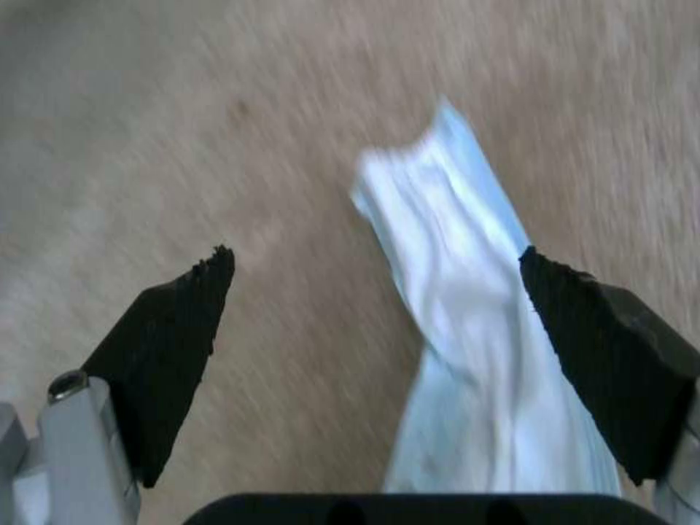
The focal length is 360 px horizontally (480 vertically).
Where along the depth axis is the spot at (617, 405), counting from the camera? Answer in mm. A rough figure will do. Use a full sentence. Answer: From the lens, the spot at (617, 405) is about 84mm away.
